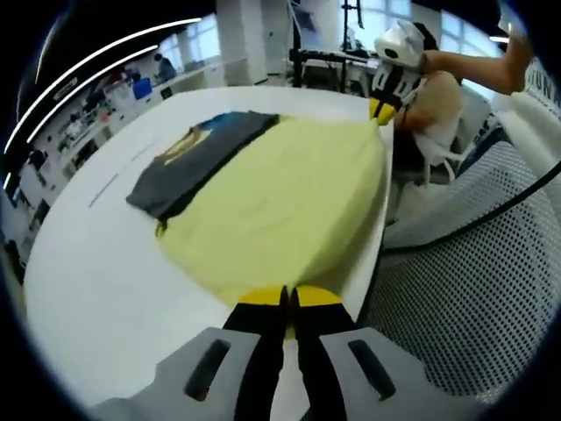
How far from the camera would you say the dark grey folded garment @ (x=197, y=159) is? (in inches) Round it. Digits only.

12

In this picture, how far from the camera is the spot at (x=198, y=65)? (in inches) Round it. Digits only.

123

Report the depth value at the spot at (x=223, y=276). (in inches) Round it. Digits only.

7

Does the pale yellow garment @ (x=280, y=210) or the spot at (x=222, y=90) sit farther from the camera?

spot at (x=222, y=90)

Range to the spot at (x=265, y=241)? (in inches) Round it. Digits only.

7

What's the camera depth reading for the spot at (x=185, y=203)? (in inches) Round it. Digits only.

9

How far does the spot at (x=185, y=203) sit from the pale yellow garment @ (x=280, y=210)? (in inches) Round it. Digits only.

6

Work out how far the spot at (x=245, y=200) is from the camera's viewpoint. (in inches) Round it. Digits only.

9

